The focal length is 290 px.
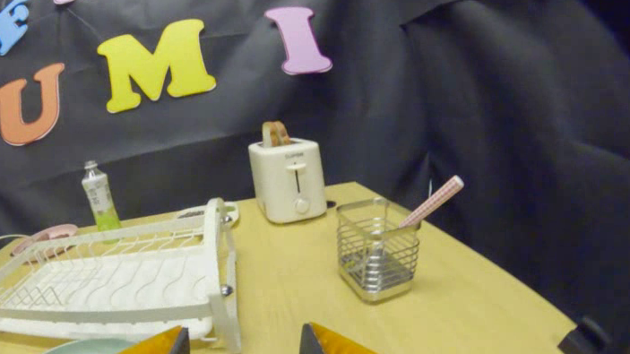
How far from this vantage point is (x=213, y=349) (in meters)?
0.222

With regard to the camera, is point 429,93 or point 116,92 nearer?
point 116,92

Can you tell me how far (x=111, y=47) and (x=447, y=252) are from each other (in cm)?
105.8

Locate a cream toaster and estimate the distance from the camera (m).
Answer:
(287, 179), 0.547 m

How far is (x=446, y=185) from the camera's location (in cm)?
28.4

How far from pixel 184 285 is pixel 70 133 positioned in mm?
738

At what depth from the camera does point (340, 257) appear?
36.2cm

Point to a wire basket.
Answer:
[378, 251]

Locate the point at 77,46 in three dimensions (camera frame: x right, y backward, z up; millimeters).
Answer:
(-714, -606, 552)

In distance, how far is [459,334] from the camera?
9.18 inches

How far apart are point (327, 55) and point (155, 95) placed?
556mm

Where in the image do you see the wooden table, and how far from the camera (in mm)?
(278, 283), 354 mm

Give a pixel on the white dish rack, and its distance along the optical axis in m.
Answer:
(116, 283), 0.327 m

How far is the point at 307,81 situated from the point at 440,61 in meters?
0.469

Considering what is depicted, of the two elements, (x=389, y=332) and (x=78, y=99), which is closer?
(x=389, y=332)

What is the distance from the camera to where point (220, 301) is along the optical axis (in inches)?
7.96

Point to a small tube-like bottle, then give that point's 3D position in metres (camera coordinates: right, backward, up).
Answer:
(101, 198), at (-0.470, -0.515, -0.040)

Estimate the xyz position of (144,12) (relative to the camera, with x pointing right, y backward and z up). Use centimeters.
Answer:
(-48.7, -66.6, 65.2)

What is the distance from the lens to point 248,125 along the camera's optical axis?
0.833 meters

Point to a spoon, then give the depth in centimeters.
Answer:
(431, 202), 29.6 centimeters

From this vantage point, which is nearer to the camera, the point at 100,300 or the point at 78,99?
the point at 100,300

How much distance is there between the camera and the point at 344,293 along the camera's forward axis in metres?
0.329

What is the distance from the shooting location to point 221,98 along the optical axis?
2.613 feet
